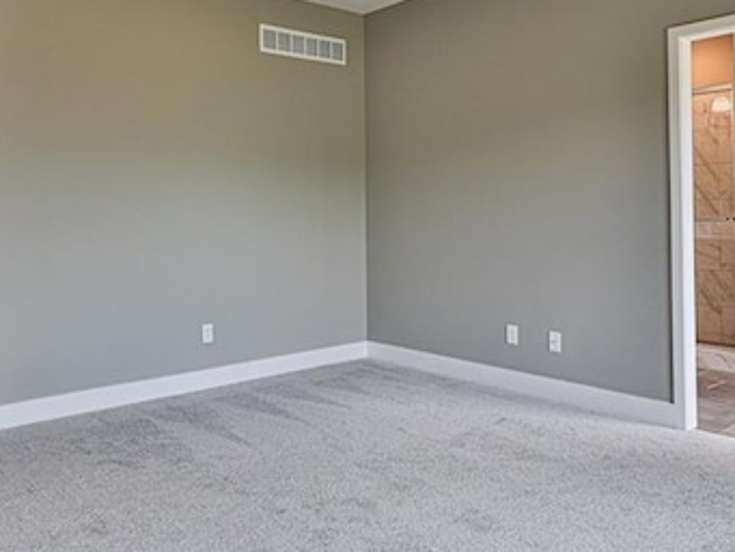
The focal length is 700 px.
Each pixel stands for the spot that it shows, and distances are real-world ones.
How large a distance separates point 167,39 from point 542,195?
2.72 meters

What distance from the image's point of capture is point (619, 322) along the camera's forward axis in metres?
4.32

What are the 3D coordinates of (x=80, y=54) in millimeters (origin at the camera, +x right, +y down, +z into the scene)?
(-1789, -1376, 4099)

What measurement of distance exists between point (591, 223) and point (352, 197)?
6.76 feet

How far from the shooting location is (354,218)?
19.0 ft

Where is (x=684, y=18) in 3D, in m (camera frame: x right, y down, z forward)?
(1.74, -1.43, 3.87)

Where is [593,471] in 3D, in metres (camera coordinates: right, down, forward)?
(1.04, 0.89, 3.45)

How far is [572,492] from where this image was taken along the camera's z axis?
3.20 m

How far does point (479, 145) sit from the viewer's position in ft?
16.3

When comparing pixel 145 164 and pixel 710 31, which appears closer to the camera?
pixel 710 31

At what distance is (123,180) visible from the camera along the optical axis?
438 cm

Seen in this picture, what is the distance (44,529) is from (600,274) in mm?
3303

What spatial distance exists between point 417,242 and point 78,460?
2.95 meters

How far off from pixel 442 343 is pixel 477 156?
4.64ft

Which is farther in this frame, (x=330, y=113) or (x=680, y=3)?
(x=330, y=113)

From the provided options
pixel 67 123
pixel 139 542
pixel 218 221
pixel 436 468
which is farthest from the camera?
pixel 218 221

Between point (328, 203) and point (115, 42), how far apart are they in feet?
6.86

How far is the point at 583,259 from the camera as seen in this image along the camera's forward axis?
4.47 m

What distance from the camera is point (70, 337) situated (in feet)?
13.8

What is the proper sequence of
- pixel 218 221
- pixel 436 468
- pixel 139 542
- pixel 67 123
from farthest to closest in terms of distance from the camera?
pixel 218 221 > pixel 67 123 > pixel 436 468 > pixel 139 542

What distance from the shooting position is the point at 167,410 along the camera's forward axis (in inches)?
171

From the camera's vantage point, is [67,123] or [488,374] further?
[488,374]

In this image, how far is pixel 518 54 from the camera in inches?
183
